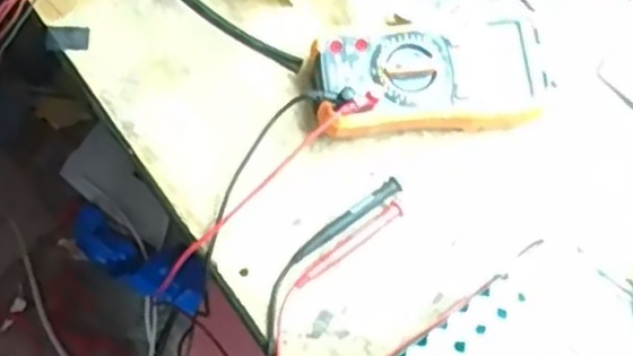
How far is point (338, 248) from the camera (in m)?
0.63
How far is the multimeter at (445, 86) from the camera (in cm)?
65.1
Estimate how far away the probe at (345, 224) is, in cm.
64.3
